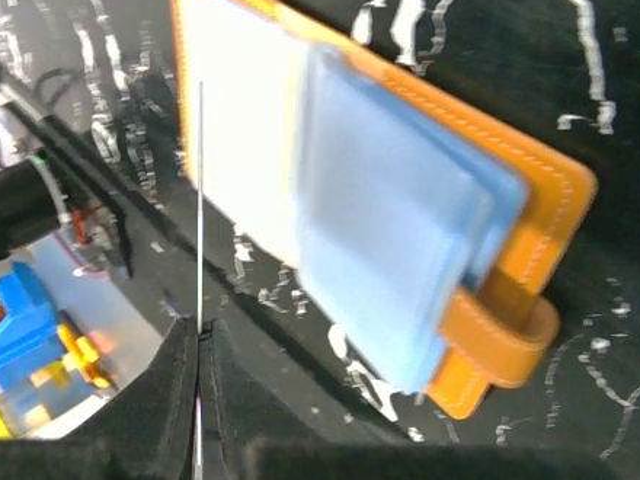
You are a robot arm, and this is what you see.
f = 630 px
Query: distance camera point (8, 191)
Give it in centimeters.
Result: Its depth is about 43.6 cm.
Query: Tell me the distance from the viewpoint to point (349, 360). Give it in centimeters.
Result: The depth is 26.8 cm.
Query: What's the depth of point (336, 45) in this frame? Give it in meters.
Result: 0.180 m or so.
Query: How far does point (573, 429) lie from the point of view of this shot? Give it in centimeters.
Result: About 18.9 cm.
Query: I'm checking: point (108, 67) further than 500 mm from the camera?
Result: No
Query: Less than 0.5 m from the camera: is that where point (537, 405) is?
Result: Yes
